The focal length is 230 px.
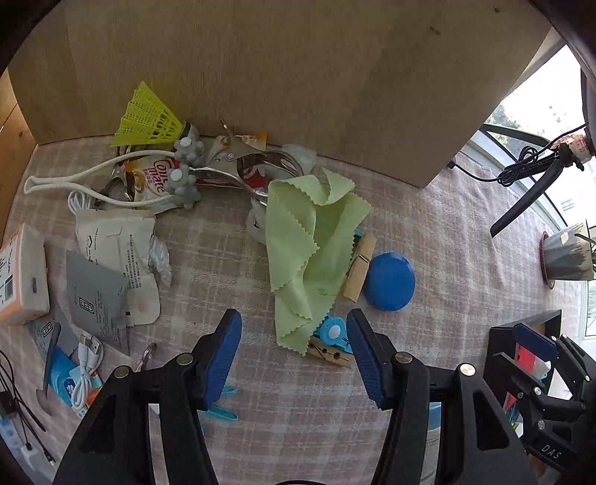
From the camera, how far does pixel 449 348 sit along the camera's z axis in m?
0.19

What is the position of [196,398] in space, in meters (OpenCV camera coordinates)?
(-0.032, 0.047, 0.057)

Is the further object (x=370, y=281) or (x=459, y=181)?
(x=459, y=181)

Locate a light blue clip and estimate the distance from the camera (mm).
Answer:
(332, 331), 153 mm

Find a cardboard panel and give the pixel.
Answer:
(261, 75)

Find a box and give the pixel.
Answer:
[22, 276]

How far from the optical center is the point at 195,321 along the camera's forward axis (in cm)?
15.2

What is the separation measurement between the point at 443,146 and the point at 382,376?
0.654 ft

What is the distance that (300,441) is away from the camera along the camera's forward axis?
14.3 cm

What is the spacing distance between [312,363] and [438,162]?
21.4 centimetres

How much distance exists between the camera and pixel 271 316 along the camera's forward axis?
0.531 feet

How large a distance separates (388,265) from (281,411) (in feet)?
0.47

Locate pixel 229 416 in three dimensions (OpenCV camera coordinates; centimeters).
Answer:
(-5.0, 12.5, 13.4)

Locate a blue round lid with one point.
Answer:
[389, 276]

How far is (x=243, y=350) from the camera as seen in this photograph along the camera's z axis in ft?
0.50

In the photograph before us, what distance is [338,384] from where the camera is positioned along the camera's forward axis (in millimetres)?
159

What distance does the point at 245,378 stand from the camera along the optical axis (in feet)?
0.48

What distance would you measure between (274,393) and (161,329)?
0.10 meters

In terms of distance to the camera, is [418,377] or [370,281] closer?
[418,377]

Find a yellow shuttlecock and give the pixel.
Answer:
(149, 118)

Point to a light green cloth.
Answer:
[311,246]

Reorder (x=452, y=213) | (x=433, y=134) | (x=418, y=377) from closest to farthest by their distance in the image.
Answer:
1. (x=418, y=377)
2. (x=433, y=134)
3. (x=452, y=213)

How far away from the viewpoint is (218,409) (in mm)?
134
